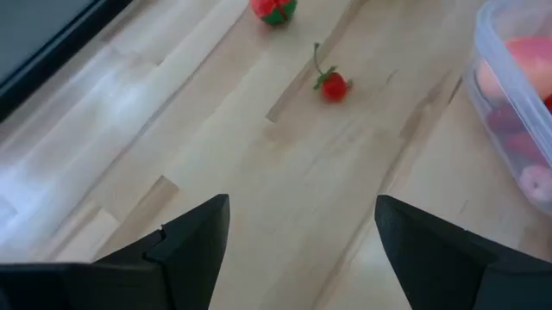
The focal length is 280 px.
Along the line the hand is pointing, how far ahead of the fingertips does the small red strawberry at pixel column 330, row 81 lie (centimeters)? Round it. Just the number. 16
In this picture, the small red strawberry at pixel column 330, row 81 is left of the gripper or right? right
